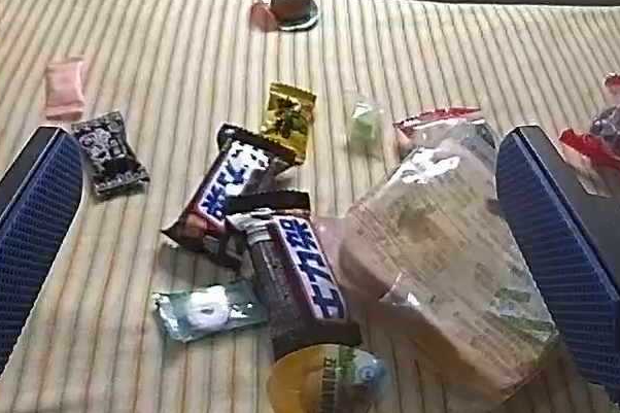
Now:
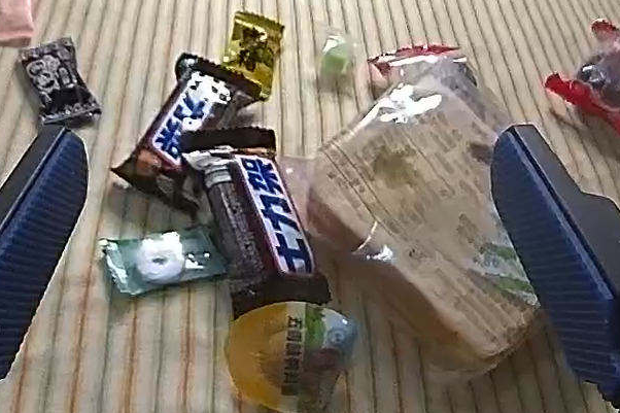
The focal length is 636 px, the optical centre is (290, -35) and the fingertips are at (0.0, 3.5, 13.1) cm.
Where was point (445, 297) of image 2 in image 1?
[463, 337]
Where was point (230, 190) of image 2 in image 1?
[269, 247]
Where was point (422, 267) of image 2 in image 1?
[443, 310]
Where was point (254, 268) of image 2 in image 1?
[292, 315]
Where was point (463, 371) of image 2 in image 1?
[482, 402]
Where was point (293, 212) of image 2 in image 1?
[326, 266]
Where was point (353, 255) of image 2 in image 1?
[380, 302]
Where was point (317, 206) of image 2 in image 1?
[348, 260]
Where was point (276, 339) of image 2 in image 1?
[313, 377]
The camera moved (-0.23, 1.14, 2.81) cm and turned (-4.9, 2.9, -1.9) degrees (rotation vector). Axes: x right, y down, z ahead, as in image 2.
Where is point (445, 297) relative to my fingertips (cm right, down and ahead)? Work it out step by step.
In image 1: (463, 337)
Lens distortion: too large to triangulate
Estimated depth: about 19.2 cm
Right of the camera: about 5.3 cm
Down from the camera: about 11.4 cm
Offset = (right, down, depth) - fingertips = (5.3, 11.4, 19.2) - (0.0, 3.5, 13.1) = (5.3, 7.9, 6.1) cm
Between the fingers? no
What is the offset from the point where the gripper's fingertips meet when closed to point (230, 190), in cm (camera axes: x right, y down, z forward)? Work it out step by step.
In image 1: (269, 247)
Lens distortion: too large to triangulate
Estimated depth: about 22.5 cm
Right of the camera: about -2.2 cm
Down from the camera: about 8.3 cm
Offset = (right, down, depth) - fingertips = (-2.2, 8.3, 22.5) - (0.0, 3.5, 13.1) = (-2.2, 4.8, 9.4) cm
Between the fingers? no
